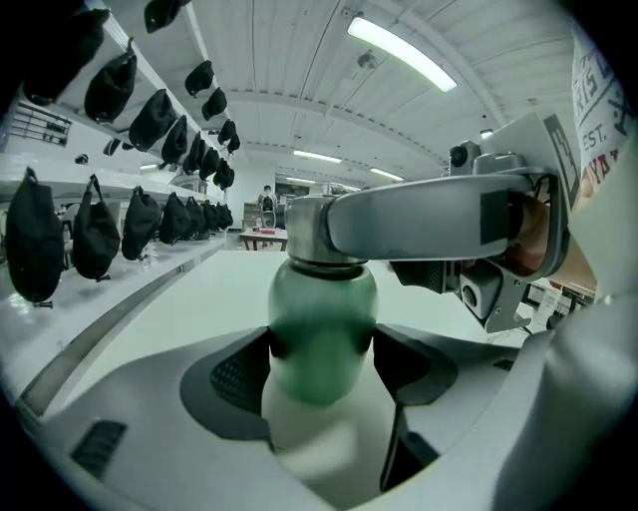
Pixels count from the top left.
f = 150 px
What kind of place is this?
A large indoor workspace or workshop

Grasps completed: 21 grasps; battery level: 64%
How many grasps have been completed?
21 grasps

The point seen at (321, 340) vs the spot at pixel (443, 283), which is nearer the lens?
The point seen at (321, 340)

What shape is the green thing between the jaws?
It is rounded, with a narrower top.

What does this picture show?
A wide-angle view from a gripper shows its jaws around a rounded green object with a metallic top, in a large white room with rows of black bags hanging on the left.

